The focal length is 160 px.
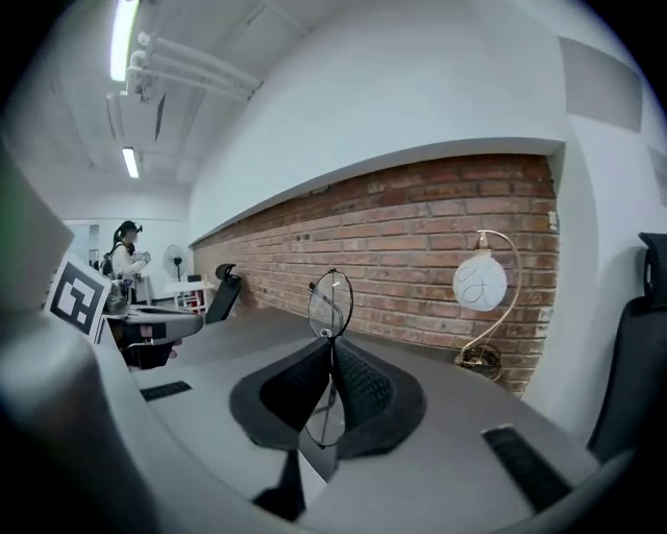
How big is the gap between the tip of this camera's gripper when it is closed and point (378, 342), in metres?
0.563

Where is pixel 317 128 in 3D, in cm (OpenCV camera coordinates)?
(-8.1, -61.0, 56.8)

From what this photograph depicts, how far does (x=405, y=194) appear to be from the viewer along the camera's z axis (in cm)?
53.2

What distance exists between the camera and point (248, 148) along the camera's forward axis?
3.138 feet

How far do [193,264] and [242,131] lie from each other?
4.007 meters

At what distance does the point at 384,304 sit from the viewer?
0.612 m

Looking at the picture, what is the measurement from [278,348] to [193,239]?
136.68 inches

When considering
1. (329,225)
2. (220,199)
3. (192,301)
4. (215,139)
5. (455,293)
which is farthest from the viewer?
(215,139)

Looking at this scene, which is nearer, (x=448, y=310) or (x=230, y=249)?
(x=448, y=310)

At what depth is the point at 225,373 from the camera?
36.8cm

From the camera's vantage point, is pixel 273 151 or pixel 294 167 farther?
pixel 273 151

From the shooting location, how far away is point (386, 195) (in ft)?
1.887

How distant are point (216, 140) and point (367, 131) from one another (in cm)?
270.9

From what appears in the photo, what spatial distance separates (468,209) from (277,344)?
0.857m

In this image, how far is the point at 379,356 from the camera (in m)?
0.490

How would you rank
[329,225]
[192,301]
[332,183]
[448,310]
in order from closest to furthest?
[448,310] → [332,183] → [329,225] → [192,301]

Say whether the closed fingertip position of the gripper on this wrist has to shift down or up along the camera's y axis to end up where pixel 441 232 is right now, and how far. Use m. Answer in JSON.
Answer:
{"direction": "up", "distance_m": 0.169}

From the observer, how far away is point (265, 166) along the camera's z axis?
2.677 feet

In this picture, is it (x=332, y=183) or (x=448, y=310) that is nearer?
(x=448, y=310)

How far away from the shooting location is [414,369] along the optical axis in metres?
0.401

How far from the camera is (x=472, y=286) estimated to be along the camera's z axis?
0.281 m

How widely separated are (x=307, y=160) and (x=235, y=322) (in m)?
0.894

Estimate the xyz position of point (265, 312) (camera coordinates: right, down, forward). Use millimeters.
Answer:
(-445, 295, 924)

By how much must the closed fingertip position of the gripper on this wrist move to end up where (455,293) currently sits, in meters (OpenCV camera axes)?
(0.311, 0.018, 0.232)

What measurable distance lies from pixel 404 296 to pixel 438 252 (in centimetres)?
20.2

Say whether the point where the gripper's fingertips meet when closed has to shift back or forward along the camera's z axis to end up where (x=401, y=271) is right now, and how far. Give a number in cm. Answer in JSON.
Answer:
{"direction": "forward", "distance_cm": 45.9}

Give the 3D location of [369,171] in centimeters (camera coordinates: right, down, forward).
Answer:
(13.1, -36.4, 54.8)
